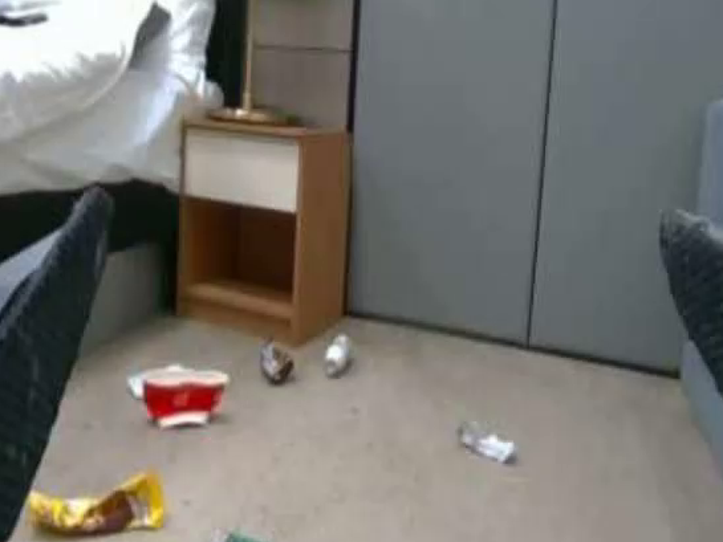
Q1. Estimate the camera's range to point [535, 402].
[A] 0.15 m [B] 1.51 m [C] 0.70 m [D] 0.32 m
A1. B

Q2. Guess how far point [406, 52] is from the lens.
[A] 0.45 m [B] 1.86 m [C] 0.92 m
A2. B

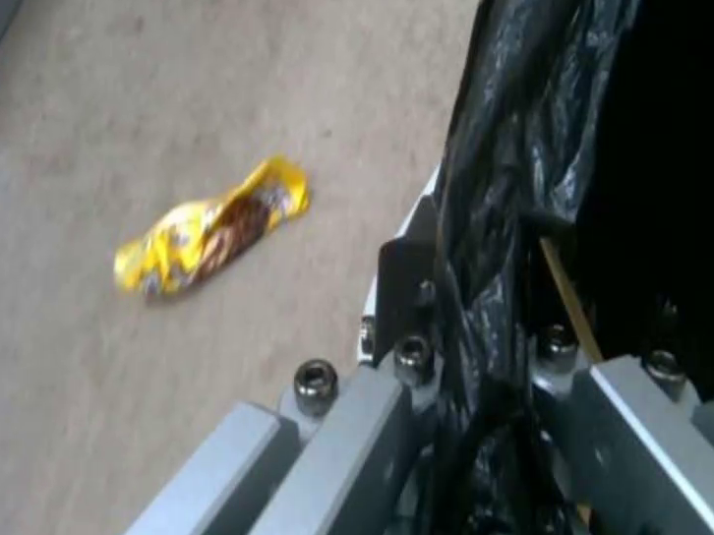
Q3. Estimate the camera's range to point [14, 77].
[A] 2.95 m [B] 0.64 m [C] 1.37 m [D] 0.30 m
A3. B

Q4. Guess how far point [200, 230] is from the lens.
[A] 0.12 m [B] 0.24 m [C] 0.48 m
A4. C

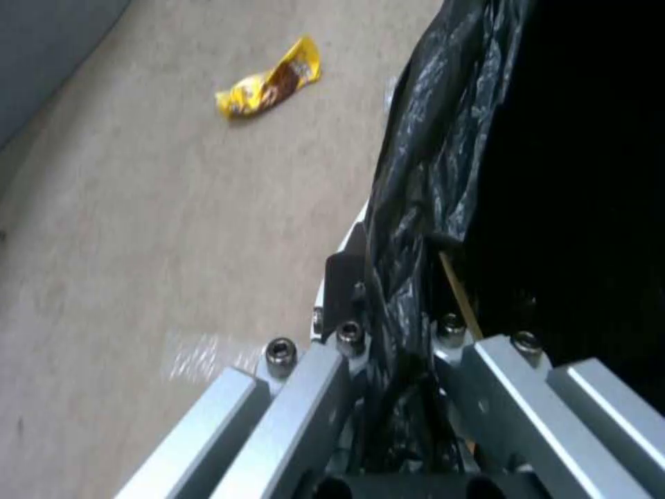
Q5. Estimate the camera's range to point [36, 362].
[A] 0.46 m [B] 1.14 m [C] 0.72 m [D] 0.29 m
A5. A

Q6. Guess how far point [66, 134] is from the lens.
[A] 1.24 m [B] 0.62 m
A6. B

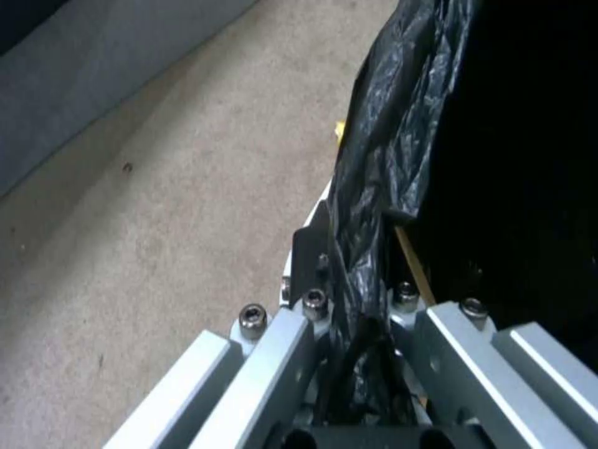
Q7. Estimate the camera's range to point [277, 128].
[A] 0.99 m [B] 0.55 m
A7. B

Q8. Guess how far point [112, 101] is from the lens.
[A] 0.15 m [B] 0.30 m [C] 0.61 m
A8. C

